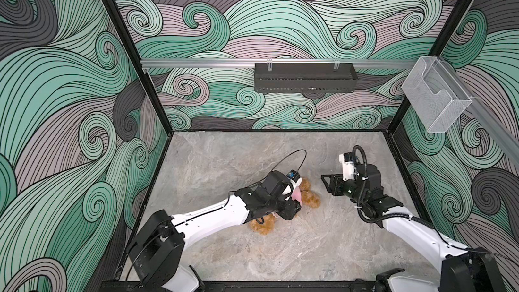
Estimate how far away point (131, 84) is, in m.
0.94
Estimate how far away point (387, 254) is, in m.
0.84
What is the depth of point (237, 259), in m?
0.83
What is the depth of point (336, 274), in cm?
79.4
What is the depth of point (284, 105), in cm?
115.2
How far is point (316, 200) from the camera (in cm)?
91.9
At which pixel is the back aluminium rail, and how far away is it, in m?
(144, 63), 0.960 m
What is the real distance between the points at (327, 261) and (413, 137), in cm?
70.1
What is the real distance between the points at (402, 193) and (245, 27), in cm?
93.1
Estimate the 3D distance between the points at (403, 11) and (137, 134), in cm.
113.6
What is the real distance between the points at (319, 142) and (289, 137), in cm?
15.9
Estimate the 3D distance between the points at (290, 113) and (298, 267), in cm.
71.3
